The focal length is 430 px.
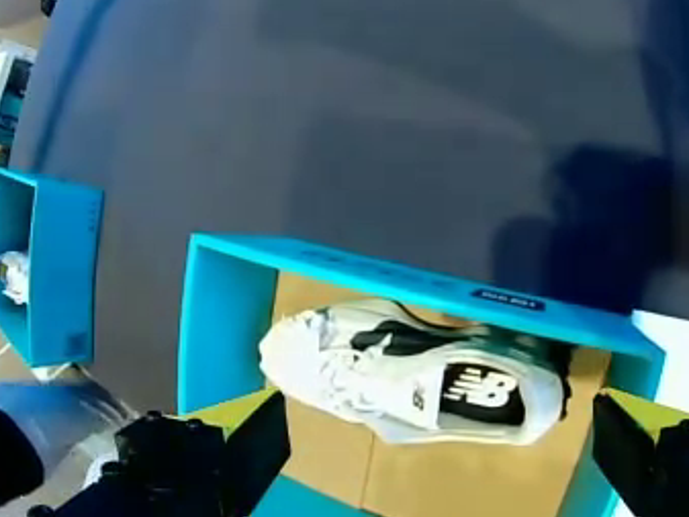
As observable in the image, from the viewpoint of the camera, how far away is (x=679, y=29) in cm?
28.9

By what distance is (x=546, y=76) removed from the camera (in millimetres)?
356

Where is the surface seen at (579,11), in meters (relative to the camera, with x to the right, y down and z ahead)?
(0.226, -0.253, 0.337)

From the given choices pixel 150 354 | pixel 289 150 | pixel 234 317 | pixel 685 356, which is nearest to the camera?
pixel 685 356

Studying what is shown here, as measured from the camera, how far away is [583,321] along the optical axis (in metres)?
0.262

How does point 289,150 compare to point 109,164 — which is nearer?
point 289,150

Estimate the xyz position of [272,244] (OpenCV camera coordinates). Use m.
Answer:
(-0.068, -0.013, 0.403)

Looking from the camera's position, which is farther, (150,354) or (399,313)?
(150,354)

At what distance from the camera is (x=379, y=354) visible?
0.344 metres

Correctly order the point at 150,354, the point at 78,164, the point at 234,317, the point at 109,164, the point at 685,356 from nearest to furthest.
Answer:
the point at 685,356 → the point at 234,317 → the point at 150,354 → the point at 109,164 → the point at 78,164

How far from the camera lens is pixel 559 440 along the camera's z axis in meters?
0.351

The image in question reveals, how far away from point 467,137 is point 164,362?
1.686 ft

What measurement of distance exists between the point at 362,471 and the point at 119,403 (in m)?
0.476

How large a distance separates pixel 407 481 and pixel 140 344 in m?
0.447

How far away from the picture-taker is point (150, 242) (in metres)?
0.602

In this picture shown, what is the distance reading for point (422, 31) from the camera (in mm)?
414

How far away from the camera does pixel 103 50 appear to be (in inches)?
28.10

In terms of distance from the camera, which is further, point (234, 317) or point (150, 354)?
point (150, 354)

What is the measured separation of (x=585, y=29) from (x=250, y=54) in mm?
410

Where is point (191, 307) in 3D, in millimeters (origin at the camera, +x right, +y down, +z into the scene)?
(-139, 44, 369)

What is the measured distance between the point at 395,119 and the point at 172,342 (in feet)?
1.404

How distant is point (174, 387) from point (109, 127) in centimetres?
45.2

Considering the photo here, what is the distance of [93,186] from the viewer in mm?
690
